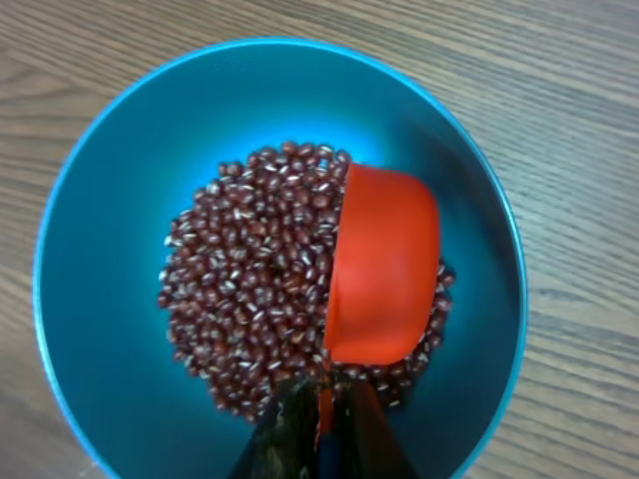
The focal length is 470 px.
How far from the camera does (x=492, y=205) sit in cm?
14.0

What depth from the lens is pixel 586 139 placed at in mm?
222

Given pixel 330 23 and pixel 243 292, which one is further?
pixel 330 23

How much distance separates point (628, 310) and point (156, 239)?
0.745 feet

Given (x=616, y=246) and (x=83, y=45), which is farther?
(x=83, y=45)

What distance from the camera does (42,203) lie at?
28.8cm

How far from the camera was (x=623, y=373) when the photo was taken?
219 millimetres

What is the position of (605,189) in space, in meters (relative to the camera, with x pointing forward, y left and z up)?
(0.221, -0.141, 0.025)

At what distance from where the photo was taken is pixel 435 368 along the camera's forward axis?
0.189 meters

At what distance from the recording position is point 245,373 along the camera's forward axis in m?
0.203

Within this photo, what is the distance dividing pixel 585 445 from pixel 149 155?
244 mm

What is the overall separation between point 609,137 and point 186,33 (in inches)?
9.22

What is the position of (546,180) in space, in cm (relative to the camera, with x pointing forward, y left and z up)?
(22.6, -11.4, 2.9)

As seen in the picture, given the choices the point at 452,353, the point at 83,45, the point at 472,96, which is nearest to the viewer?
the point at 452,353

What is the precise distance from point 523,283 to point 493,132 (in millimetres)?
125

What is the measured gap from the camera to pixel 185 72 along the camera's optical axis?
6.28 inches

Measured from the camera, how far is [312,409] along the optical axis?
0.080 m

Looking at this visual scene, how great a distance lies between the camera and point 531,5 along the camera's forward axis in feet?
0.747

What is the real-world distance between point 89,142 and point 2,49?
195 mm

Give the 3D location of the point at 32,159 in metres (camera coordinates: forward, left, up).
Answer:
(0.290, 0.176, 0.049)

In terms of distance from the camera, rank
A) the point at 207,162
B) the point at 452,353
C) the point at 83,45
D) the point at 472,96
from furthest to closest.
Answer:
1. the point at 83,45
2. the point at 472,96
3. the point at 207,162
4. the point at 452,353

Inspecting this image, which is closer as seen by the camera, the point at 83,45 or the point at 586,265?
the point at 586,265

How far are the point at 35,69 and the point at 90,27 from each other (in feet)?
0.146
